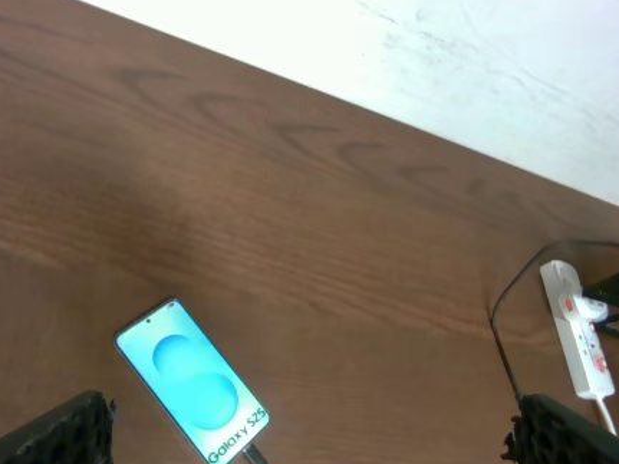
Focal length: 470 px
<question>how far forward must the claw go to be level with the phone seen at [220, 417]
[A] 14.0 cm
[B] 23.1 cm
[C] 38.0 cm</question>
<answer>B</answer>
<question>Estimate how far the phone sits to the left or right of the gripper tips.
[A] right by 8.0 cm
[B] left by 8.0 cm</question>
<answer>B</answer>
